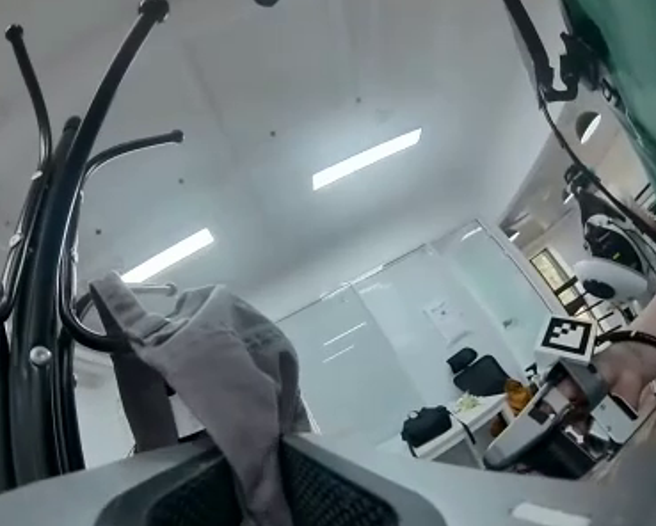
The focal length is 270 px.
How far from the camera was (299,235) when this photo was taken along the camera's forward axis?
12.270ft

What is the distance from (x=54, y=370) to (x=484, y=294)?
3909 millimetres

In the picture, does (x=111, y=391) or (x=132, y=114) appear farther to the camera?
(x=111, y=391)

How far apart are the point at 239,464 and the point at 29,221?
0.832 ft

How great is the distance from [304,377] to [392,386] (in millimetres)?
961

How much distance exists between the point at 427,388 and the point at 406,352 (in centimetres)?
45.8

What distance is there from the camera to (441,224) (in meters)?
3.92

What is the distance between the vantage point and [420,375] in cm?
282.8

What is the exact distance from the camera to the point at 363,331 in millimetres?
3043

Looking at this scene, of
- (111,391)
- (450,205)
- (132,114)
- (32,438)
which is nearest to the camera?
(32,438)

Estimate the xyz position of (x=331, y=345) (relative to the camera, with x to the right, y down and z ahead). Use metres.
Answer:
(0.060, 0.925, 2.953)

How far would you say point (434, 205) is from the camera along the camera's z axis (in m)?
4.06

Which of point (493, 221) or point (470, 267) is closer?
point (470, 267)

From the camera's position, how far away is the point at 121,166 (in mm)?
2022

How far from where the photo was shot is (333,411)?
8.549 ft

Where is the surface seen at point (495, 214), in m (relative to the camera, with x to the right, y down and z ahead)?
(2.744, -0.841, 4.296)

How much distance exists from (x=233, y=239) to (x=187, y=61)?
6.887 ft

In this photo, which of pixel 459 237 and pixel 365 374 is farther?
pixel 459 237

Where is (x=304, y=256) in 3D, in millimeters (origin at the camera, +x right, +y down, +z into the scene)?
(-303, -87, 3595)

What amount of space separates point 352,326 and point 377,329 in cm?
28.9

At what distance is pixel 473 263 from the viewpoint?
3.53m

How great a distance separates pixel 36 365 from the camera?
9.0 cm

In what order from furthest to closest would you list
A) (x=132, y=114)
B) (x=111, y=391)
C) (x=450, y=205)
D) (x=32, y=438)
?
(x=450, y=205) → (x=111, y=391) → (x=132, y=114) → (x=32, y=438)
